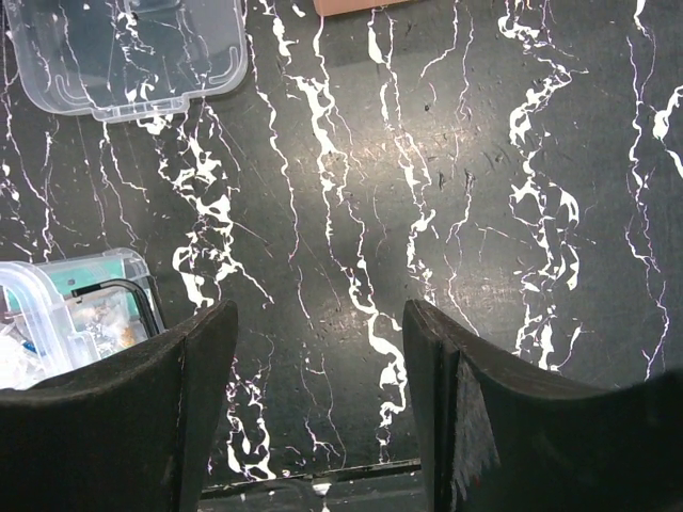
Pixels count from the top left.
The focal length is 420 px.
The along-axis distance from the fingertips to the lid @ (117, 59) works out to 25.2 centimeters.
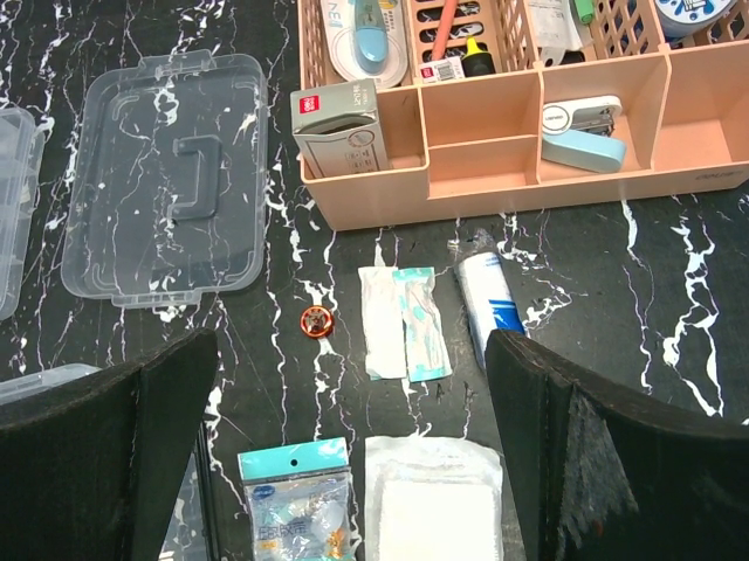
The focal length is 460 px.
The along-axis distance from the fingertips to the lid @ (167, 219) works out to 22.3 centimeters.
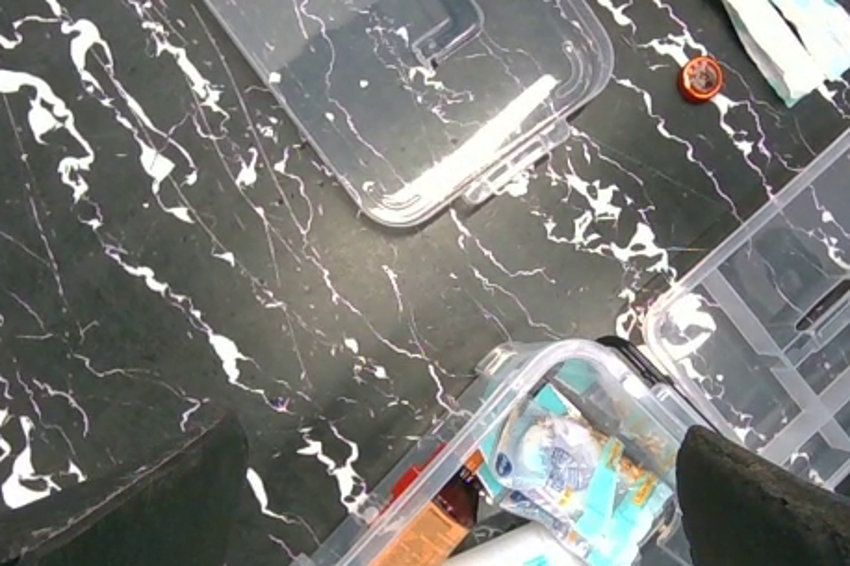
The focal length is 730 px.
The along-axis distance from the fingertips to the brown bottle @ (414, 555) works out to 7.6 centimeters.
